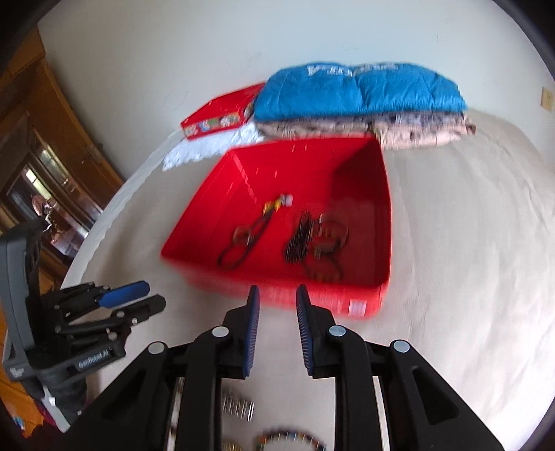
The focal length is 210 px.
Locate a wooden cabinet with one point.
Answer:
(52, 139)

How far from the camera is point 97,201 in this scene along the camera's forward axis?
1503mm

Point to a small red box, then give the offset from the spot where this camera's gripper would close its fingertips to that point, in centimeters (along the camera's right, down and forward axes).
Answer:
(219, 115), offset (-15.8, -36.4, 36.3)

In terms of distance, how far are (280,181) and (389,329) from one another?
27.6cm

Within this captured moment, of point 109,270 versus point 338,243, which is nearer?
point 338,243

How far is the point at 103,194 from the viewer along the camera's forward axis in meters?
1.349

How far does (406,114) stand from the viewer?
304 millimetres

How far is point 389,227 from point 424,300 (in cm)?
9.3

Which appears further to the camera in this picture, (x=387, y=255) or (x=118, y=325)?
(x=387, y=255)

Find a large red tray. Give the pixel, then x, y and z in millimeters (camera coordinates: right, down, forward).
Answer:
(278, 295), at (1, 54, 190)

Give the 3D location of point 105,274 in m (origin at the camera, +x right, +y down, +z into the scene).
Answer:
(-0.390, 0.087, 0.361)

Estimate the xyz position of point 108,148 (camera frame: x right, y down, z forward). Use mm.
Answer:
(-1216, -632, 1077)

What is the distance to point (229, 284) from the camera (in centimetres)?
20.8

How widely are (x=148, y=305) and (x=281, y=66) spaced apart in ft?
2.369

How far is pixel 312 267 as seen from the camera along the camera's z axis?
0.788 ft

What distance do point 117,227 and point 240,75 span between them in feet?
2.080

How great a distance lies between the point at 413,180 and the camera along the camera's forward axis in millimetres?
270

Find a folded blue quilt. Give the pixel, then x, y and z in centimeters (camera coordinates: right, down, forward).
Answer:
(357, 90), at (15.7, -28.4, 32.3)

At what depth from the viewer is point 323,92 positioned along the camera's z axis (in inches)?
13.72

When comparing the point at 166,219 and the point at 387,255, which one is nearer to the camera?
the point at 387,255

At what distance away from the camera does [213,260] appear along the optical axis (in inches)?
11.41

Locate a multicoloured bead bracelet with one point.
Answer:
(289, 436)
